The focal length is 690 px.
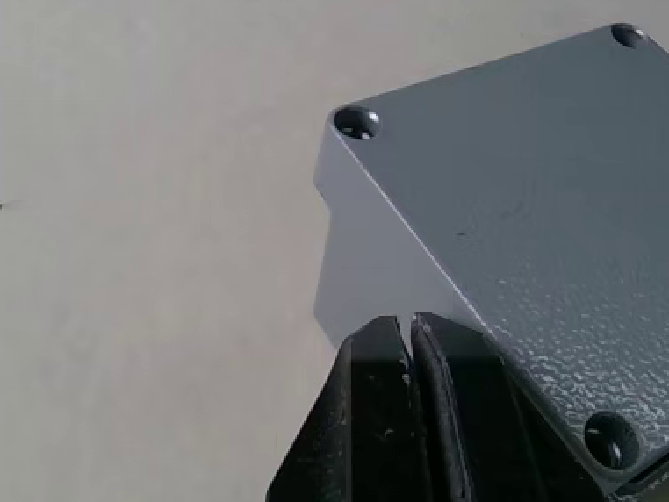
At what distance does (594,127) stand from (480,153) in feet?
0.076

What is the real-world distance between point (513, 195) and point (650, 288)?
2.4 cm

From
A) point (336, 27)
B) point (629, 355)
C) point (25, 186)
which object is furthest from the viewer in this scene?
point (336, 27)

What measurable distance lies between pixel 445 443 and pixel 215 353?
84 millimetres

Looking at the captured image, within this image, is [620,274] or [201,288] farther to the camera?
[201,288]

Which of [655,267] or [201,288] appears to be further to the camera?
[201,288]

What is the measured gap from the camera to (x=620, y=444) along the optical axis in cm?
8.8

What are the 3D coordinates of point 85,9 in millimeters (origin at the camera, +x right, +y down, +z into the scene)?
(-73, -71, 207)

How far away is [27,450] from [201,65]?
0.117 m

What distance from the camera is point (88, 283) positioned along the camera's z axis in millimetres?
152

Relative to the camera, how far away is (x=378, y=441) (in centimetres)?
6.9

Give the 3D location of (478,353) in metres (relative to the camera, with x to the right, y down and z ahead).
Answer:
(0.018, 0.013, 0.086)

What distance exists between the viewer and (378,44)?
217 millimetres

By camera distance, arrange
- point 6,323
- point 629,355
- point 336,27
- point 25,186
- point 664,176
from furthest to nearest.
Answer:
point 336,27, point 25,186, point 6,323, point 664,176, point 629,355

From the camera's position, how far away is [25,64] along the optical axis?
19.0 centimetres

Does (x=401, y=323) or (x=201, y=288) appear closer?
(x=401, y=323)

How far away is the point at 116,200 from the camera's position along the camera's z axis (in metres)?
0.167

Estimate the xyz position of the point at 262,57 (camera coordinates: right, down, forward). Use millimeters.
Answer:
(-21, -57, 206)

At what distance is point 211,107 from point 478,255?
4.42 inches

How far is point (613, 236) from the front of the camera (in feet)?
0.346

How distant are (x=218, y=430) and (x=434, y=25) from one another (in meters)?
0.152

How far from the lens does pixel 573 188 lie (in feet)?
0.360

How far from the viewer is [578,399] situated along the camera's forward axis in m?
0.087
